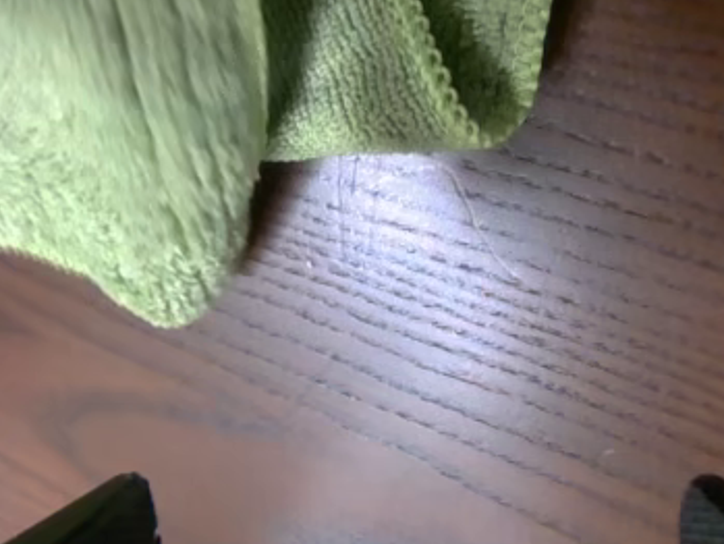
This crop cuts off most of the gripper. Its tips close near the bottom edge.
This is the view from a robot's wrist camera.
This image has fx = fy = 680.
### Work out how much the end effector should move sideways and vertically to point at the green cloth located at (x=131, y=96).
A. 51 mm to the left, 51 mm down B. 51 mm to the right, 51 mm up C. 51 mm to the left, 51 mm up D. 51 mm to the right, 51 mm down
C.

